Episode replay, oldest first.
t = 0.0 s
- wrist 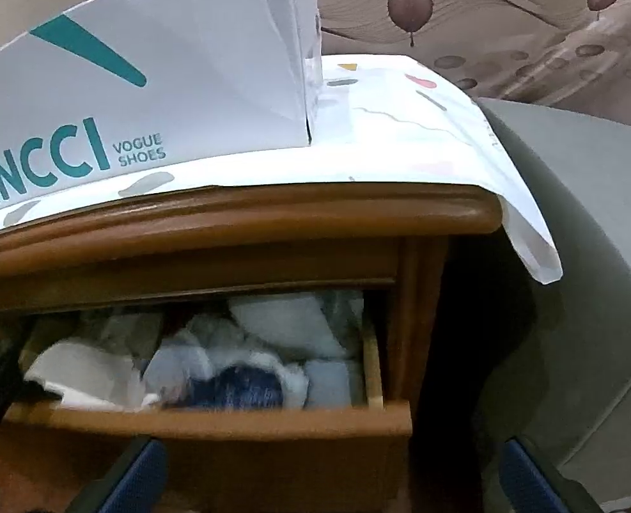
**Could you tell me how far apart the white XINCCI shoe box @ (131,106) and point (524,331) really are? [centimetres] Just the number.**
35.7

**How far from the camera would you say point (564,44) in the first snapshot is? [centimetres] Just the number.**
39.7

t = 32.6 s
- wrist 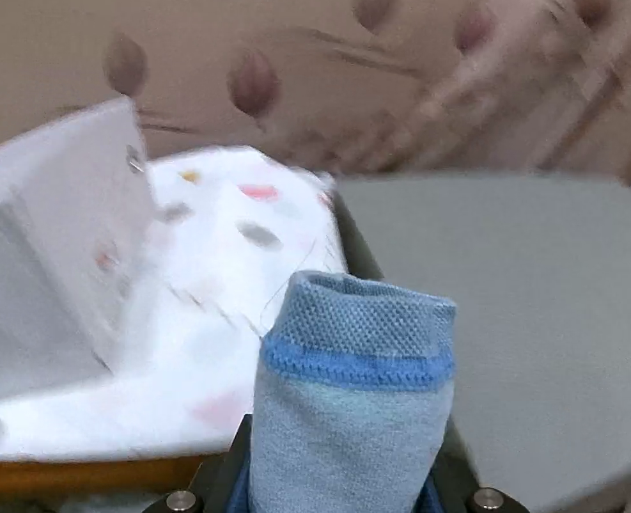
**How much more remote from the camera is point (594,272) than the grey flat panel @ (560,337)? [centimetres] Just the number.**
6.2

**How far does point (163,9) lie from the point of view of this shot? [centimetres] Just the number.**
36.1

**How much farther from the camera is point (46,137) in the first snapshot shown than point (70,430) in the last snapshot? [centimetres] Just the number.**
5.8

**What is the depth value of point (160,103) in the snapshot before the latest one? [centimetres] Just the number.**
20.0

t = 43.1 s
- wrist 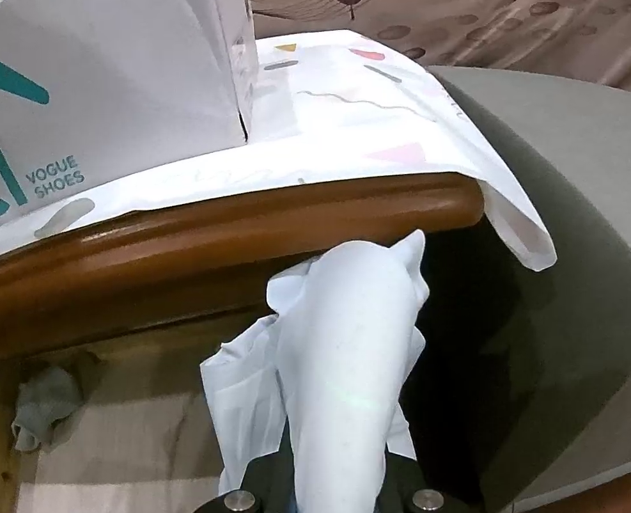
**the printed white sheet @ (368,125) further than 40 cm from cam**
no

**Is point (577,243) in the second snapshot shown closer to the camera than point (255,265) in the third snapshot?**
no

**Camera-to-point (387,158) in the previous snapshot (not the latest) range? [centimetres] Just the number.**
48.1

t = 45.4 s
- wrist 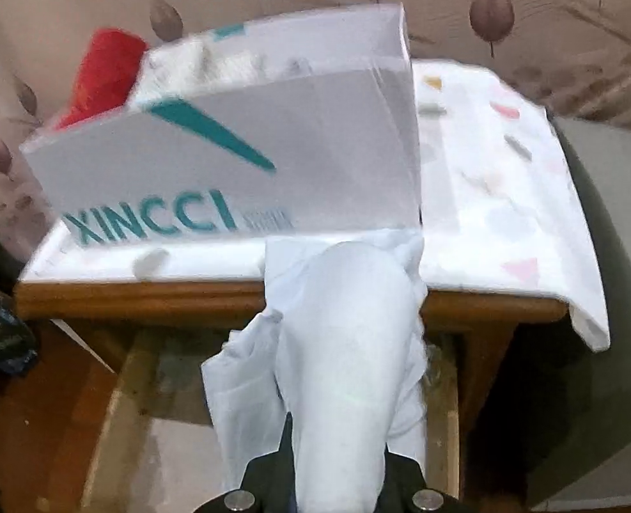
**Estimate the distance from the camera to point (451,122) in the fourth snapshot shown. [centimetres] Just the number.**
36.0

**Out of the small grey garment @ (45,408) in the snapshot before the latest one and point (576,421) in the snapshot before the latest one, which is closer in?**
point (576,421) in the snapshot before the latest one

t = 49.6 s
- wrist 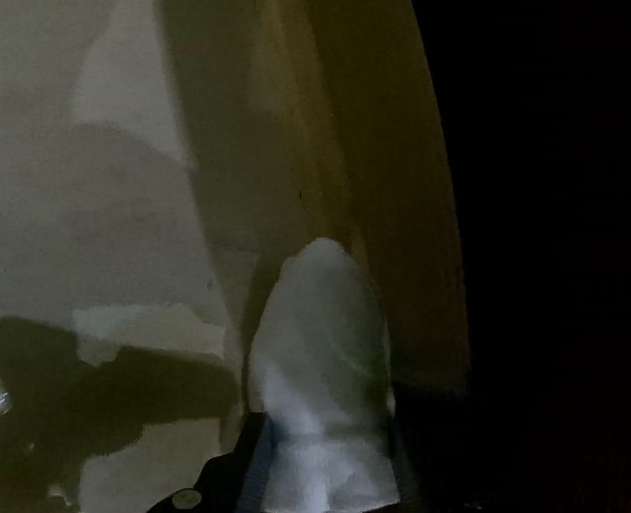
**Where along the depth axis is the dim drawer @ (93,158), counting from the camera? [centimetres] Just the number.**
9.9

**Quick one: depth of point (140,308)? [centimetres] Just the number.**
10.9

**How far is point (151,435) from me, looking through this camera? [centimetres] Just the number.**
10.5

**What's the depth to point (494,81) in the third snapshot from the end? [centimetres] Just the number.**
37.0

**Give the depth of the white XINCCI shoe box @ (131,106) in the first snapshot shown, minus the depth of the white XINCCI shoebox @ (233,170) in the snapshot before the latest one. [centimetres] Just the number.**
-3.9

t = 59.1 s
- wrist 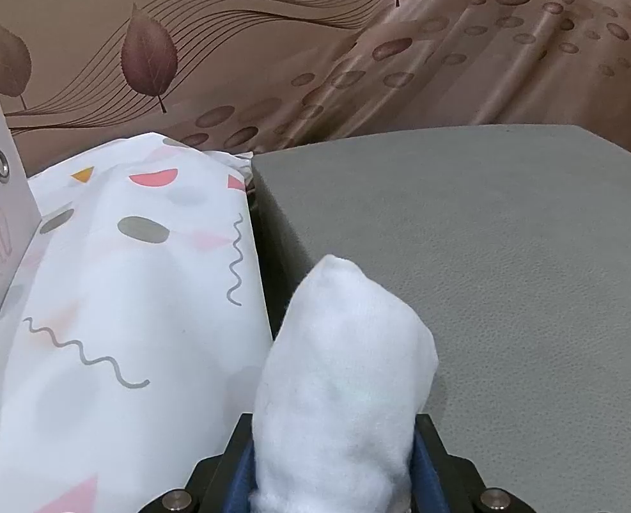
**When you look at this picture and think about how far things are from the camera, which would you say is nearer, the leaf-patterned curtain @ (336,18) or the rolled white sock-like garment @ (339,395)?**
rolled white sock-like garment

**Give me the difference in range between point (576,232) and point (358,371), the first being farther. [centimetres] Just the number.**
13.6

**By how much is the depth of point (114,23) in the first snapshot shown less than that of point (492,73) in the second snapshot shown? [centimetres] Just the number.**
24.9

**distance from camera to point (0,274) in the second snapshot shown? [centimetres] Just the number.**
13.6

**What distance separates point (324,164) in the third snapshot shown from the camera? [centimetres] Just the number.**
15.0

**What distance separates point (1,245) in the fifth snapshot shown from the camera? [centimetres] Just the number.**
7.6

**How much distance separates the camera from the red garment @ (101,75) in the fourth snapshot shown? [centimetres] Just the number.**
26.9

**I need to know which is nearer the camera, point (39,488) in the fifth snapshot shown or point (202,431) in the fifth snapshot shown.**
point (39,488) in the fifth snapshot shown

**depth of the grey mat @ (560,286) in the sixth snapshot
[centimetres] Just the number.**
18.6

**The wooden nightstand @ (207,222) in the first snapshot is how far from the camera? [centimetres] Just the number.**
18.9

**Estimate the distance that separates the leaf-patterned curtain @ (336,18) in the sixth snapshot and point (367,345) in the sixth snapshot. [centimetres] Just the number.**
39.9

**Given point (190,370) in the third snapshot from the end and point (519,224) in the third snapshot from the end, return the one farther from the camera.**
point (190,370) in the third snapshot from the end

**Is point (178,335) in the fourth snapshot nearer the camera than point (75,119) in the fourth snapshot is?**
no

